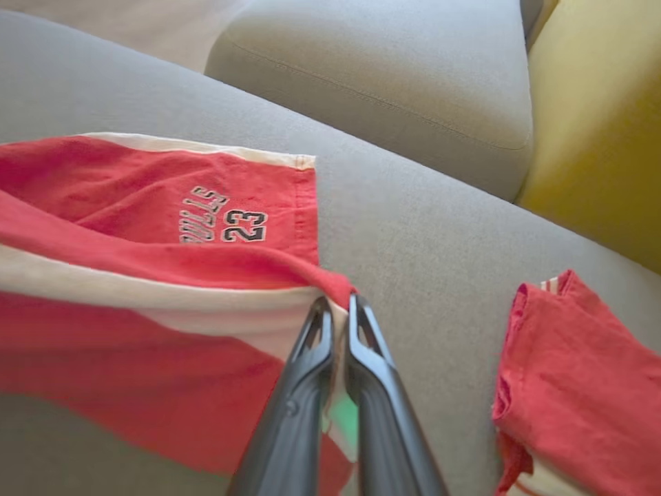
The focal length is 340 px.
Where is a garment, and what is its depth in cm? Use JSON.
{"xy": [111, 280], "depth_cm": 11.6}
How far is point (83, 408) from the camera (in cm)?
19.3
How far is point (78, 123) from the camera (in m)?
0.321
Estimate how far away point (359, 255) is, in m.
0.290
